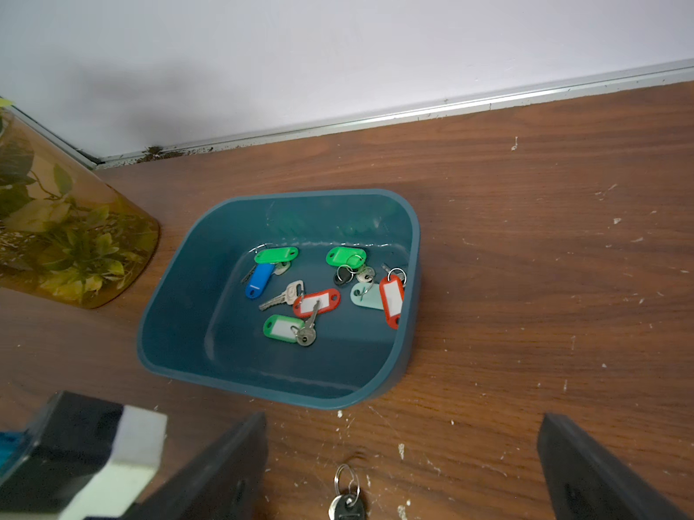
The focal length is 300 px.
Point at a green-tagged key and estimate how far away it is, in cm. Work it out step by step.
Pixel: (276, 255)
Edges: (254, 258), (298, 253)
Span in the image = sqrt((298 - 254)**2 + (258 - 253)**2) = 44 px
Real span ~ 5.4 cm
Distance = focal length * real span / span in the image = 300 * 5.4 / 44 = 36.8 cm
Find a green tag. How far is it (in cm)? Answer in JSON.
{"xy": [279, 324], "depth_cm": 30.1}
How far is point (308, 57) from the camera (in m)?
0.378
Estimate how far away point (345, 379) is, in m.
0.259
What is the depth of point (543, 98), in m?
0.359
